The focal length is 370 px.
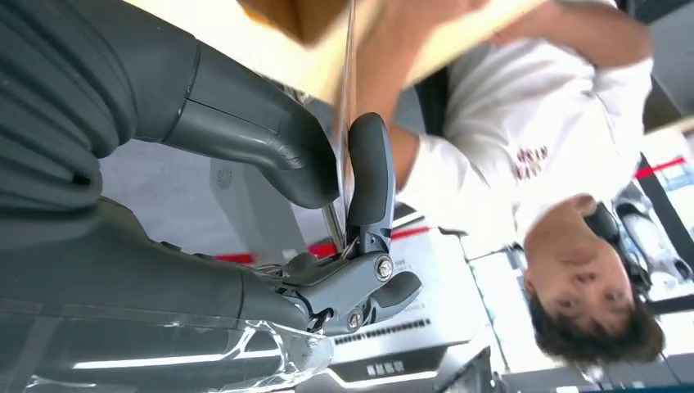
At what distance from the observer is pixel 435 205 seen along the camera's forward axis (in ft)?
2.441

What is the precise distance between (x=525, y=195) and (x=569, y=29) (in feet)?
1.106

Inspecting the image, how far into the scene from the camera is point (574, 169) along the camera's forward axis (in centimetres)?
75.9

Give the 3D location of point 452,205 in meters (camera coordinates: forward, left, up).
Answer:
(0.748, -0.216, -0.020)

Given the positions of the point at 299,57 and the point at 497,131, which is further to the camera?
the point at 497,131

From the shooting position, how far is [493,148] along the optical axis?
756 millimetres

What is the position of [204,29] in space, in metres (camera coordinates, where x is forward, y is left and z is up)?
(0.395, 0.155, 0.181)

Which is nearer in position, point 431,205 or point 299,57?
point 299,57

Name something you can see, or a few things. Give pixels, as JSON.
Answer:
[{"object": "thin clear room key card", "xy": [350, 91]}]

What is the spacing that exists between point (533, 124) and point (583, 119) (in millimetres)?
110

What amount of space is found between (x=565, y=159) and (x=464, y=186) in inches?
8.72

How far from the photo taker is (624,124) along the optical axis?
777 millimetres

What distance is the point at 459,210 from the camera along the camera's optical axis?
0.757m

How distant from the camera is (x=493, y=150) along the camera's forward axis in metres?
0.756

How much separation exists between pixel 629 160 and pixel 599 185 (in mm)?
94

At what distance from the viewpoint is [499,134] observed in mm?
752

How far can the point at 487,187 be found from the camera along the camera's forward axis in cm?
76.1
